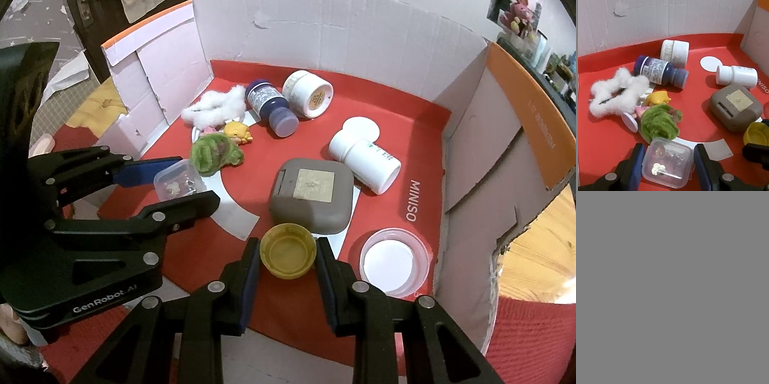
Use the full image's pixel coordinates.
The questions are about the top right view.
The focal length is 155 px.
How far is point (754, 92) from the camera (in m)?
0.18
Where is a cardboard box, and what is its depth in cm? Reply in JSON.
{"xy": [608, 160], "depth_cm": 12.1}
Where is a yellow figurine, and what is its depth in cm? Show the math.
Position in the image: (657, 97)
Opposite edges: (645, 100), (668, 96)
Size in pixels = √((668 − 645)² + (100 − 96)²) = 23 px
Physical size ≈ 2.1 cm
Depth = focal length × physical size ÷ size in pixels = 155 × 2.1 ÷ 23 = 14.2 cm
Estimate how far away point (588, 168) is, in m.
0.12
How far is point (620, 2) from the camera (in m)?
0.14
